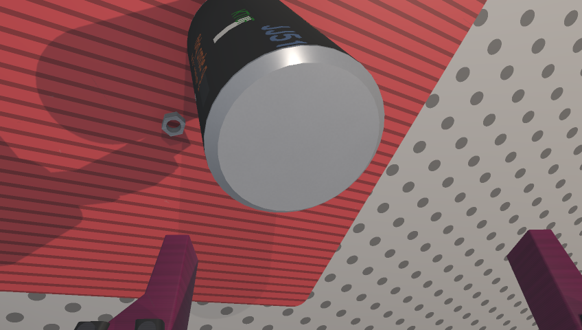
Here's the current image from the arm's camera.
If the jaws kept going straight ahead, would they pass within 2 centimetres of the can?
nope
How far ahead of the fingertips, along the gripper's axis, is pixel (429,99)? I need it in cm.
16.6 centimetres
Could you estimate how far the nut is from the fingertips of the gripper? I need it in cm.
16.1 centimetres
How far away does the can sit from the point where this was shot? I need it in cm.
12.2 centimetres
Which way should the end effector shift to line up with pixel (200,51), left or right?
left
How far forward, along the gripper's axis, is pixel (429,261) from the tips of the jaws? I need it in cm.
13.1 centimetres
Project the fingertip-to-pixel (200,51) vector onto the approach axis: how long is it? I need it in cm.
8.3 centimetres
